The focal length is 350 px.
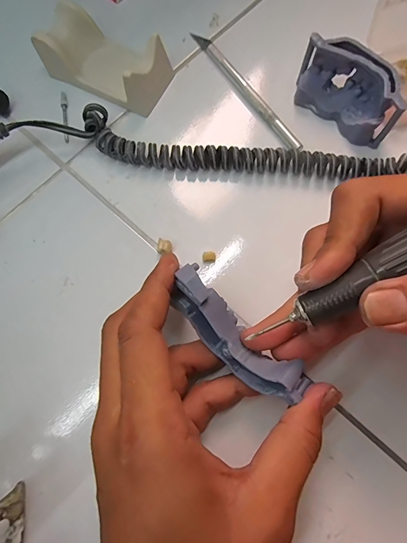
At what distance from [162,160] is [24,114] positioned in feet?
0.391

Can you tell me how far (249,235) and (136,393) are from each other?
138 millimetres

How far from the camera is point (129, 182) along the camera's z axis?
9.96 inches

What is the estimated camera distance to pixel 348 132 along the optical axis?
25.9cm

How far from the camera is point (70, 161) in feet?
0.848

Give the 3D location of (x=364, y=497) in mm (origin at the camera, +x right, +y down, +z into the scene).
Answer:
(90, 127, 195)

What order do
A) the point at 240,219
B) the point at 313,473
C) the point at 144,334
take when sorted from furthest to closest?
1. the point at 240,219
2. the point at 313,473
3. the point at 144,334

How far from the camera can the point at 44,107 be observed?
0.882ft

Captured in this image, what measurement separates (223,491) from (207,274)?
127mm

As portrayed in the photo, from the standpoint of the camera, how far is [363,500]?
0.638 feet

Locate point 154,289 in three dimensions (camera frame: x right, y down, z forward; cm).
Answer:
(-2.4, 0.9, 17.1)

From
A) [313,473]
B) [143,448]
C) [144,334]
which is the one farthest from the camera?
[313,473]

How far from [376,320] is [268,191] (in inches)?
5.35

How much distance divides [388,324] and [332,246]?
0.039m

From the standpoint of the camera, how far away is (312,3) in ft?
1.075

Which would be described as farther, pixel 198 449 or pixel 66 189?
pixel 66 189

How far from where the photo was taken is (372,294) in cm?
14.3

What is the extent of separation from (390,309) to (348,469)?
0.114 meters

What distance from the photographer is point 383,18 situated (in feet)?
0.817

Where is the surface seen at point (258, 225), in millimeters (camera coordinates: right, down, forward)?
(38, -32, 244)

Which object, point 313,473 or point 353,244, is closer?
point 353,244

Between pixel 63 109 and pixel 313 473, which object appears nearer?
pixel 313 473

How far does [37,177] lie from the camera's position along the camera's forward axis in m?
0.253
